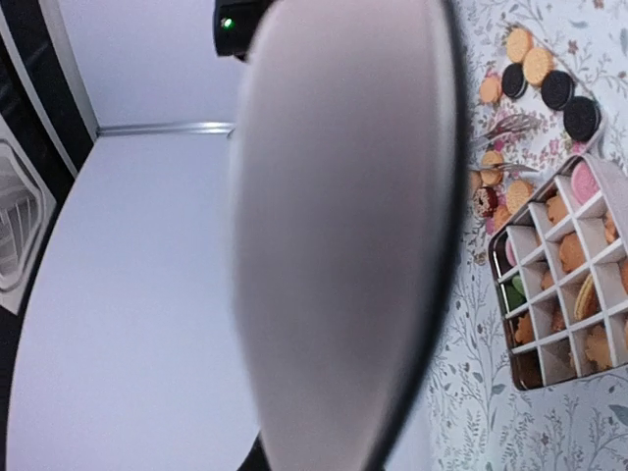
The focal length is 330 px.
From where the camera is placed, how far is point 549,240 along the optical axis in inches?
10.45

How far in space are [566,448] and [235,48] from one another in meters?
0.552

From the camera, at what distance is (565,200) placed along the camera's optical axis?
23.7cm

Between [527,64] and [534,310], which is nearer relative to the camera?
[534,310]

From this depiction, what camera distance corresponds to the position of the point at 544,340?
0.835 ft

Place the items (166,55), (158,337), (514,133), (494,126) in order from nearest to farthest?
(514,133) < (494,126) < (158,337) < (166,55)

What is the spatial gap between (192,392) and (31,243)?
1917 mm

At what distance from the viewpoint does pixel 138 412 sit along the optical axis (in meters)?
0.551

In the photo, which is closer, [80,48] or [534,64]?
[534,64]

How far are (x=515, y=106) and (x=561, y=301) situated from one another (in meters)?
0.259

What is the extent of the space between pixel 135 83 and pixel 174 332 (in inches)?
27.59

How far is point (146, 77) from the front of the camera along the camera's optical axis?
80.7 cm

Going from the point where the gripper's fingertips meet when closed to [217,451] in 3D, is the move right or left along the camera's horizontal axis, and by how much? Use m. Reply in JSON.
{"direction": "left", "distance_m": 0.182}

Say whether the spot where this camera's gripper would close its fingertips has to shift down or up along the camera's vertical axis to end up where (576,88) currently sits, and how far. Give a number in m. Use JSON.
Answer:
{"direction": "up", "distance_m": 0.200}

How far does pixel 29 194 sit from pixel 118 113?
1.436 meters

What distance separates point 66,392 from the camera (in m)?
0.535

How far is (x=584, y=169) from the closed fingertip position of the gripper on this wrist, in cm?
29.0

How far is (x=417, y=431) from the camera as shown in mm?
575

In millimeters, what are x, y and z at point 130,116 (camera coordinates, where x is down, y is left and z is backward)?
(-365, 575, -921)

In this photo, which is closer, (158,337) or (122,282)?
(158,337)

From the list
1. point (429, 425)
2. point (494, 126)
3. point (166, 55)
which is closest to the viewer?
point (494, 126)

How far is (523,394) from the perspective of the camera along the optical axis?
32.4cm

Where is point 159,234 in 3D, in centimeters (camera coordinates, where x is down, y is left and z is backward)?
(0.8, 38.0, -78.1)

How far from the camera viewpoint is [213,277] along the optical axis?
28.99 inches

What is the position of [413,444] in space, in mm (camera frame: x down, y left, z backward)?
(432, -206, -559)

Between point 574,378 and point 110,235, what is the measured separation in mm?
940

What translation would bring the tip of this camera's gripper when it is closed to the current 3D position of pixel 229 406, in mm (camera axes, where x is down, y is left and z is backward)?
(296, 163, -493)
